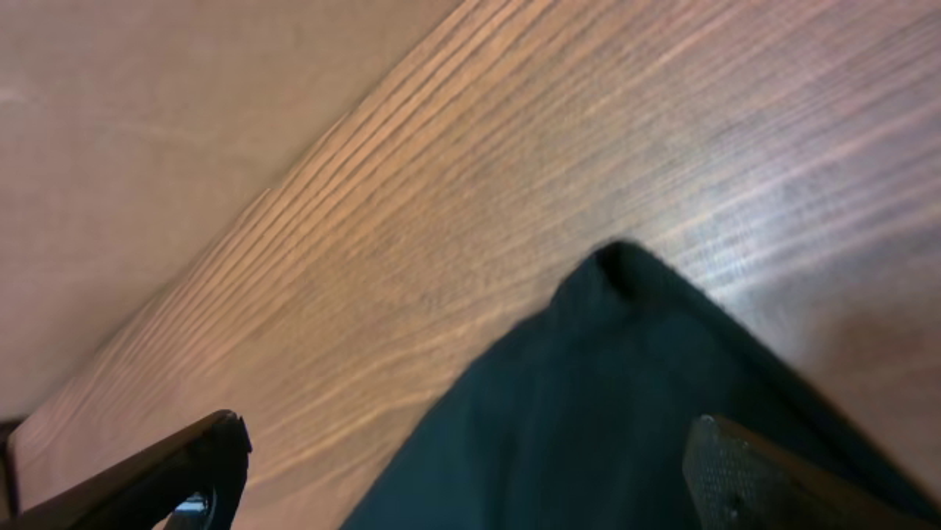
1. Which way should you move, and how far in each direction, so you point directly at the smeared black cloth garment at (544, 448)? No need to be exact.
right: 29 mm, down: 65 mm
